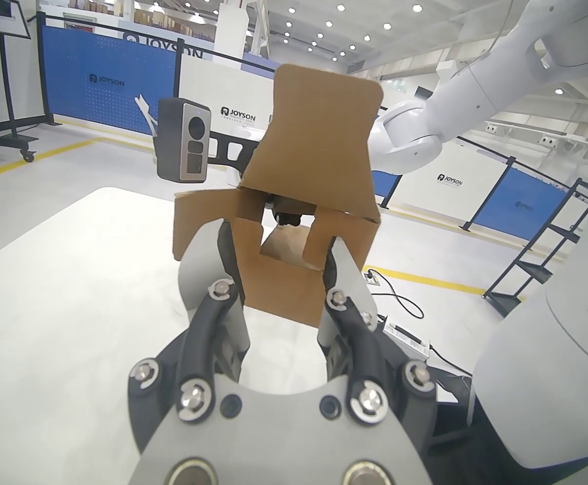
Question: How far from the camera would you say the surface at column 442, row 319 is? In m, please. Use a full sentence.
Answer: In this image, the depth of the surface at column 442, row 319 is roughly 1.59 m.

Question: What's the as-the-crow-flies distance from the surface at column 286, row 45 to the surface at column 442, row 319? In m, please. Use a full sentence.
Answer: Measured point to point, the surface at column 286, row 45 and the surface at column 442, row 319 are 6.71 m apart.

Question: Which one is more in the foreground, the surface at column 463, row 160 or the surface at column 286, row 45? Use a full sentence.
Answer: Between the surface at column 463, row 160 and the surface at column 286, row 45, the lens is nearest to the surface at column 463, row 160.

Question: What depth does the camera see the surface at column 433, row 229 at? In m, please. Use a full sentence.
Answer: The estimated depth of the surface at column 433, row 229 from the camera is 3.22 m.

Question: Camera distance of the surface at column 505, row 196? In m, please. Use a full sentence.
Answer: The range from the camera to the surface at column 505, row 196 is 3.29 m.

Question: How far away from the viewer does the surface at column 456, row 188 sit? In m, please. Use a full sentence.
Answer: The estimated depth of the surface at column 456, row 188 from the camera is 3.31 m.

